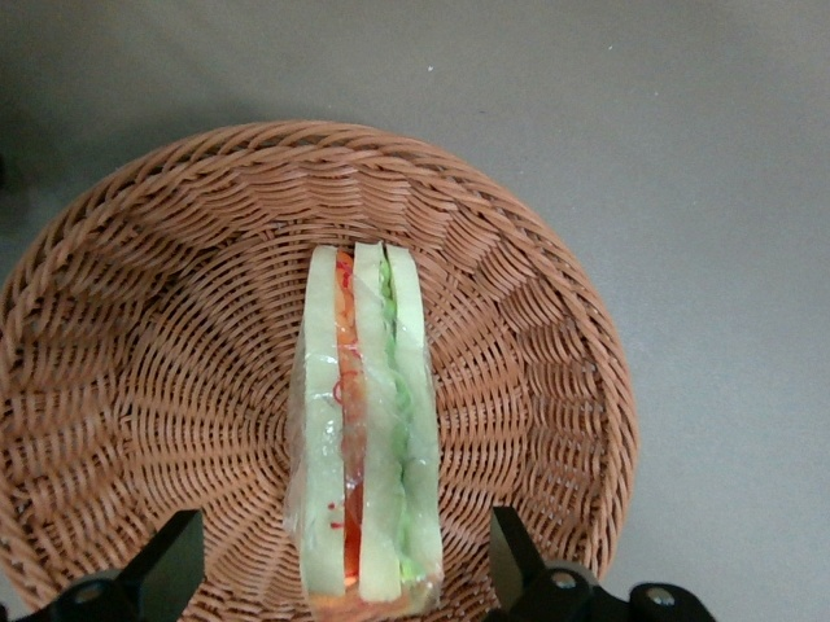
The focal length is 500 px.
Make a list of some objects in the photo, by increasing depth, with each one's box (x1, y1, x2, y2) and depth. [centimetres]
1. wrapped sandwich: [287, 244, 442, 621], 15.9 cm
2. brown wicker basket: [0, 122, 637, 622], 25.2 cm

